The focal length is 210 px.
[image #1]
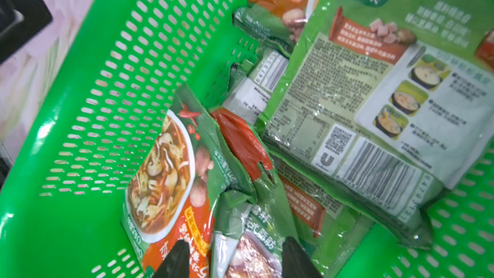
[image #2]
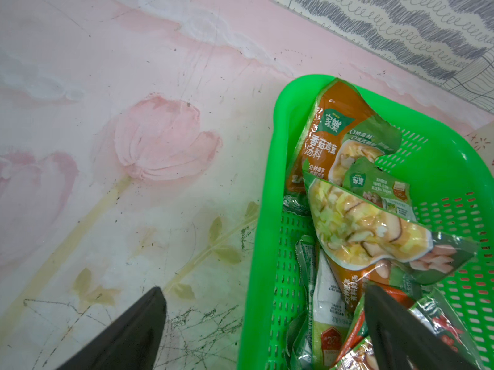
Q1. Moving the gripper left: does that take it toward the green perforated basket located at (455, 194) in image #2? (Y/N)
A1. N

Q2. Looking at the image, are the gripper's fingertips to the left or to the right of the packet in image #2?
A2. left

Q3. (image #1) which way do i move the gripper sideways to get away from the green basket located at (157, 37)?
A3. right

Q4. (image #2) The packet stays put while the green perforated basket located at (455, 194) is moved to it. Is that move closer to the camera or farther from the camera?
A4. closer

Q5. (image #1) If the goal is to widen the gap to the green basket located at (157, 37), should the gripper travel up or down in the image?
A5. down

